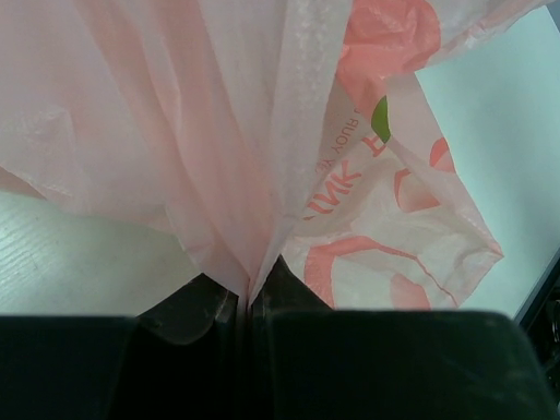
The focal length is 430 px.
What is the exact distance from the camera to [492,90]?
39.4 cm

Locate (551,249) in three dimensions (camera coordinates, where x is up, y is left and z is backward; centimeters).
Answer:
(-3.7, -25.5, -40.4)

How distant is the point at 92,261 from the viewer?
0.21 metres

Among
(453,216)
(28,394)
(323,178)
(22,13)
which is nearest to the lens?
(28,394)

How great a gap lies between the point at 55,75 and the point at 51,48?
1.2 centimetres

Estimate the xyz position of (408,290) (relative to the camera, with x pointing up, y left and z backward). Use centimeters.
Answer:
(-5.4, -8.6, -28.9)

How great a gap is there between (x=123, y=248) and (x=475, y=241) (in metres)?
0.26

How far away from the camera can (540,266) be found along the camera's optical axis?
39.1 centimetres

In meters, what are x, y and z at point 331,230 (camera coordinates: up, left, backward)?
(-0.012, -0.030, -0.253)

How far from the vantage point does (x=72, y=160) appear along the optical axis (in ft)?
0.62

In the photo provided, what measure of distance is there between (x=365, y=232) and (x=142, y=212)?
13.5cm

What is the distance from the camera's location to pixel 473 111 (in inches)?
14.75

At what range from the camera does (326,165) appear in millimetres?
249

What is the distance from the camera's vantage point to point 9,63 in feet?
0.60

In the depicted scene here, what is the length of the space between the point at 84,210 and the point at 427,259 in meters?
0.22

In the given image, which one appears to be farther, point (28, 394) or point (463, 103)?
point (463, 103)

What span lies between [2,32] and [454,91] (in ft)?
1.08

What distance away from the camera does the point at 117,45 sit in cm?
18.5

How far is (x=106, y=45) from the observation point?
187mm

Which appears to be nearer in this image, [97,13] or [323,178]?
[97,13]

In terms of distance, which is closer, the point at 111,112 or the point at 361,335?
the point at 361,335

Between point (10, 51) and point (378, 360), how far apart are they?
21.4cm

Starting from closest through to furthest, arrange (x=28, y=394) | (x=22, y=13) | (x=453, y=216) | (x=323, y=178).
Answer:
(x=28, y=394) → (x=22, y=13) → (x=323, y=178) → (x=453, y=216)
